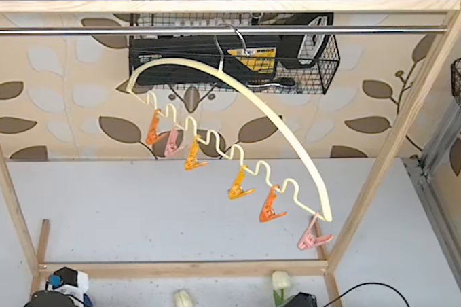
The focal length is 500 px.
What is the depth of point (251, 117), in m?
1.171
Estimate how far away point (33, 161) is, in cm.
126.1
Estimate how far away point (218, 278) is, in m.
1.023
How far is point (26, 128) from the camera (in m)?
1.189
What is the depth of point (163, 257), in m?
1.061
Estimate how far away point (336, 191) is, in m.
0.834
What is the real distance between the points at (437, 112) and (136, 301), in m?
0.810
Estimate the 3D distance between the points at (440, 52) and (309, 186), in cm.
22.7
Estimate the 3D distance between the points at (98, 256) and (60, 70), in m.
0.404
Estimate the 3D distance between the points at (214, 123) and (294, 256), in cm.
35.8
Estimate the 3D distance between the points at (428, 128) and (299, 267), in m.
0.502
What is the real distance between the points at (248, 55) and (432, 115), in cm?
58.3
